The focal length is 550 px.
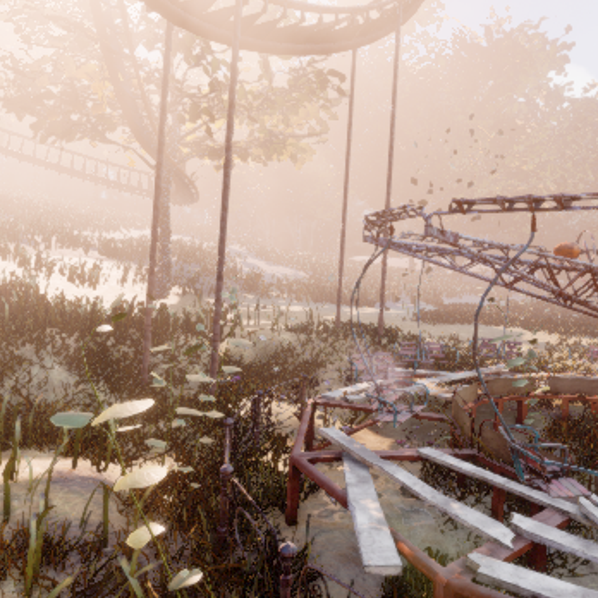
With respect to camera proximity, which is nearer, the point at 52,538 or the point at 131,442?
the point at 52,538

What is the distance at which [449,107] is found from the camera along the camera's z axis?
224ft

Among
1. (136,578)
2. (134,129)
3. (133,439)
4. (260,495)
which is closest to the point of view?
(136,578)

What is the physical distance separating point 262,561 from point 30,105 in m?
25.2

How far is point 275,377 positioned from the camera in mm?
16595

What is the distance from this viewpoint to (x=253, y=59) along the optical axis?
189 ft

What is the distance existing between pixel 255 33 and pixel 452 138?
5231 centimetres

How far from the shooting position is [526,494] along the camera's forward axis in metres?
6.46

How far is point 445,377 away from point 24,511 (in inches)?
349

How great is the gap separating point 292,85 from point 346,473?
21.3 metres

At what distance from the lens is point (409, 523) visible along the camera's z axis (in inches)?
305

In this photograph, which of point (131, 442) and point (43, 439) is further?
point (131, 442)

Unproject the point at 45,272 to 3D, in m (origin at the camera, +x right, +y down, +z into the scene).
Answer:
(-11.37, -1.35, 25.93)

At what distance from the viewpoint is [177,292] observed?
2846 centimetres

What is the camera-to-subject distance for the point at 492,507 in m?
7.61

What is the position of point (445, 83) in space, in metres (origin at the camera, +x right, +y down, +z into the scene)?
(19.12, -28.03, 67.59)

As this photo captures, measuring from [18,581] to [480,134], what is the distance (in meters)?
62.8

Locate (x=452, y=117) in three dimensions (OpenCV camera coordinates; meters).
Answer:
(17.80, -20.98, 60.37)

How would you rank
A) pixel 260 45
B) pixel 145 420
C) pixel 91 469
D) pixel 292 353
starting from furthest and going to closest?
pixel 292 353 > pixel 260 45 > pixel 145 420 > pixel 91 469

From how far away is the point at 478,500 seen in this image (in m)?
8.15

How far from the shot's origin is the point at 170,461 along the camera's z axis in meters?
10.3

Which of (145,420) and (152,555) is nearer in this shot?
(152,555)

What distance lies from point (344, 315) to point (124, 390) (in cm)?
1626
